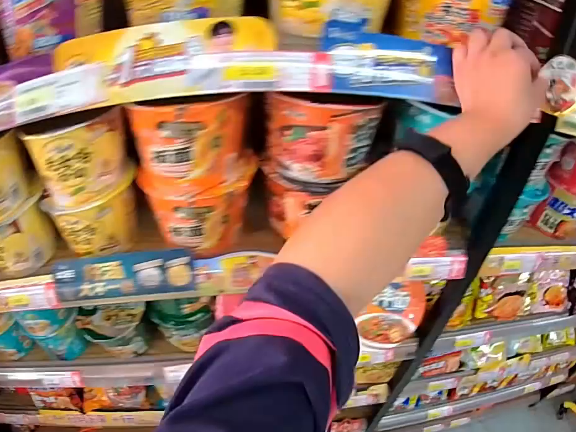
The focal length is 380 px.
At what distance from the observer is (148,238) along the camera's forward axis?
20.89 inches

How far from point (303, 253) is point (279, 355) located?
0.079 m

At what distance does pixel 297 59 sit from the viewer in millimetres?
320

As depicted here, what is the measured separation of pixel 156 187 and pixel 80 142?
0.105 metres

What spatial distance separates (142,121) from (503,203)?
450mm

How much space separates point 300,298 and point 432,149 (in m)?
0.145

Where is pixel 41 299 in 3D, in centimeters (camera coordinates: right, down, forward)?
(-35.6, 9.8, 45.2)

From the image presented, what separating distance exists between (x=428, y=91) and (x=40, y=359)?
2.651ft

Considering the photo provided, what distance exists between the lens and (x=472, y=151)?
270 millimetres

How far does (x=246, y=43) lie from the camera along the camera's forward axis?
31.2 cm

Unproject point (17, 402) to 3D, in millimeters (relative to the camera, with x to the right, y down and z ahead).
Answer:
(-767, 454, 760)

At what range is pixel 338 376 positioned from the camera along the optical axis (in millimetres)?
214

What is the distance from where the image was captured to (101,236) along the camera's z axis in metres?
0.447

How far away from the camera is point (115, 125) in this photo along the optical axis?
385 mm

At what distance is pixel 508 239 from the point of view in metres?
0.564

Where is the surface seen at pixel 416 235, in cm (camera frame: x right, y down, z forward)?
(9.1, 1.2, 26.3)

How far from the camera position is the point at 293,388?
0.584 ft
